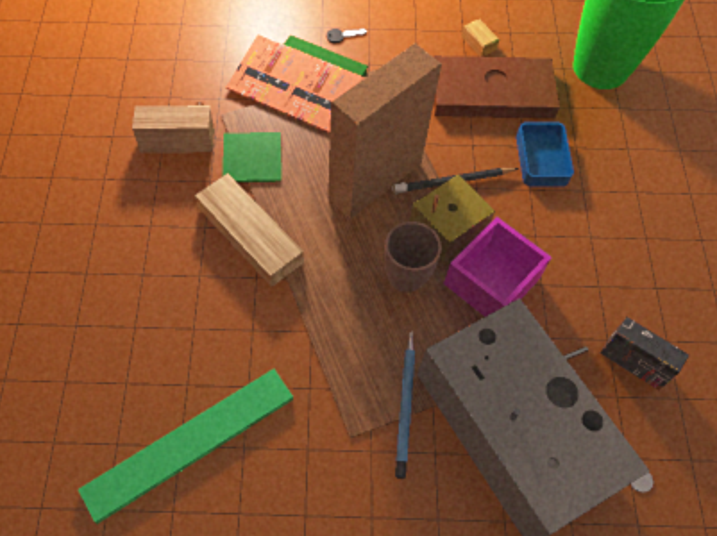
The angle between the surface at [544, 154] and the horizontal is 0 deg.
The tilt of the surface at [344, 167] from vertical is 0 deg.
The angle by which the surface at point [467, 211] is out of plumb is 89 deg.
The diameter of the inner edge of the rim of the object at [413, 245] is 2 in.
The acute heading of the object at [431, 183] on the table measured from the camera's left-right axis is 13 deg.
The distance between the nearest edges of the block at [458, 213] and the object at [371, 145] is 2 in.
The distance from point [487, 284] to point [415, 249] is 3 in.
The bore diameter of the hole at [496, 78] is 1 in.
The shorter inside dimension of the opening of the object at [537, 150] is 2 in.
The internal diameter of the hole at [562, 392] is 1 in.
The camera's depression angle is 62 deg.
